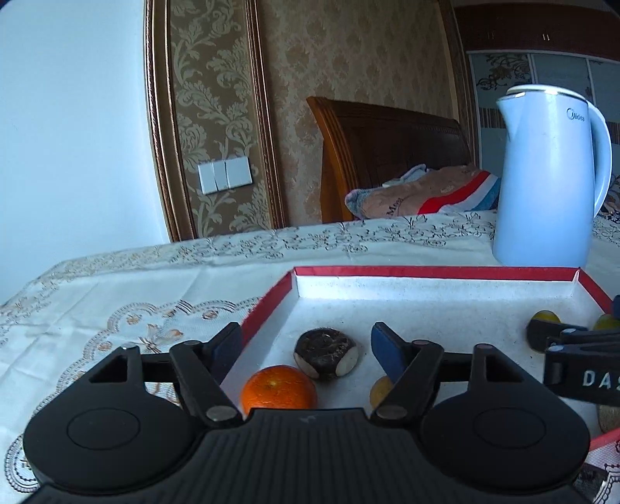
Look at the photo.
- What distance is there between the surface at x=217, y=460 and the surface at x=485, y=309 (inches)? Number only.
= 10.3
- how much deeper in the frame is the surface at x=114, y=268 than the surface at x=485, y=309
Report lengths in inches. Number only.
= 8.7
- The patterned tablecloth at x=135, y=287 is how far from the camera (inches)? Number only.
= 14.6
- Find the distance between the surface at x=248, y=280 and the camera. Report lengths in inches. Number only.
= 13.9
- Depth comparison between the surface at x=181, y=194 and the surface at x=217, y=460: which is farther?
= surface at x=181, y=194
